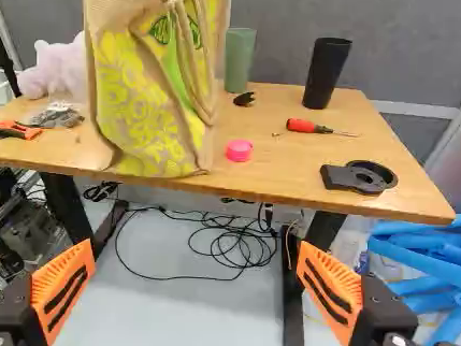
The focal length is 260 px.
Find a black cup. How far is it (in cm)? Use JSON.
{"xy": [326, 73], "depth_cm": 66.5}
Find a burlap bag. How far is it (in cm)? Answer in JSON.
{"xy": [147, 87], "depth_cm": 37.4}
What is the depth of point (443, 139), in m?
0.899
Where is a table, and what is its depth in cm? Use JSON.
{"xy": [271, 164], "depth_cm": 53.8}
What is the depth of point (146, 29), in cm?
34.0
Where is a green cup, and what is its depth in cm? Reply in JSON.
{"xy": [240, 60], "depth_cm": 75.6}
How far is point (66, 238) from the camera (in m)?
1.165
